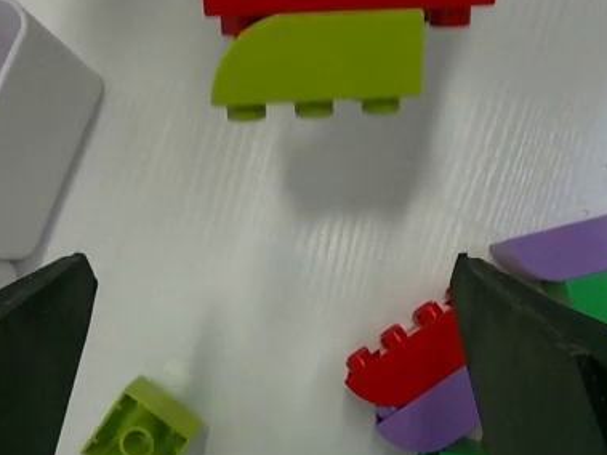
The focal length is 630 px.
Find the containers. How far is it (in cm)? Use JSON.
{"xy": [20, 109], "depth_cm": 22.8}
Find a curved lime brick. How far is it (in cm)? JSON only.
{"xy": [321, 61], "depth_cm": 14.0}
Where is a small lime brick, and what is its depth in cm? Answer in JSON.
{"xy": [143, 436], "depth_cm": 24.3}
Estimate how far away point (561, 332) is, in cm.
9.6
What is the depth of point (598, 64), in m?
0.262
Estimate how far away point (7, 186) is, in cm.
23.9
